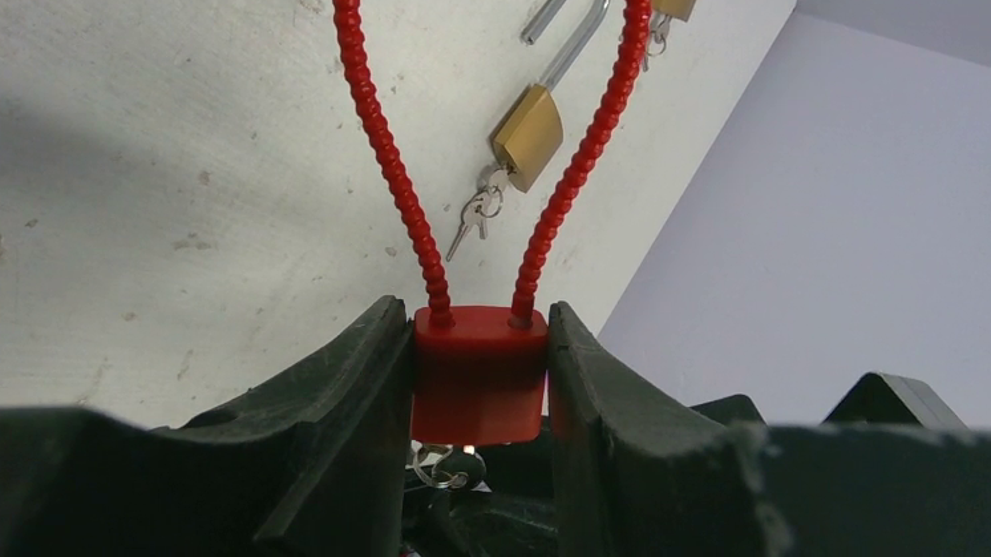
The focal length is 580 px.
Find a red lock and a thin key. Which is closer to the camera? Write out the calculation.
Red lock: at (478, 358), depth ≈ 13.4 cm
Thin key: at (474, 208), depth ≈ 35.5 cm
Comparison: 13.4 < 35.5
Closer: red lock
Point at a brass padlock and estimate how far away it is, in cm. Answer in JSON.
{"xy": [530, 130], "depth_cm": 34.1}
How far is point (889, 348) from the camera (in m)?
0.69
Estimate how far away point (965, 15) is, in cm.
68.1
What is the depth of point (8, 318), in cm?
17.3
